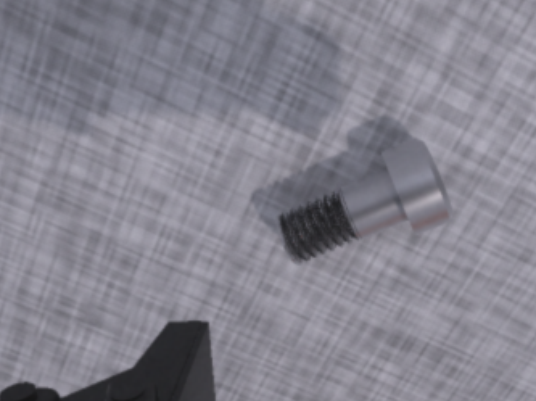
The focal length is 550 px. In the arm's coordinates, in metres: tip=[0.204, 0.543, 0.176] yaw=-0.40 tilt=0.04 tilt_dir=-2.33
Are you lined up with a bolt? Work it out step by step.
Bolt: at (371, 205)
Where the gripper would land: (358, 213)
Error right in the image ≈ 0.004 m
Error up in the image ≈ 0.003 m
Image right, in the arm's axes = (cos(yaw), sin(yaw)) = (cos(-0.40), sin(-0.40)) = (0.921, -0.389)
Image up, in the arm's axes = (-sin(yaw), cos(yaw)) = (0.389, 0.921)
Move = error right · image right + error up · image up = 0.004 · (0.921, -0.389) + 0.003 · (0.389, 0.921) = (0.005, 0.001) m
Target = tip + move = (0.204, 0.543) + (0.005, 0.001) = (0.209, 0.544) m
Length of the move = √(0.005² + 0.001²) = 0.005 m
Lined up (within 0.02 m)? 0.005 < 0.02, so yes
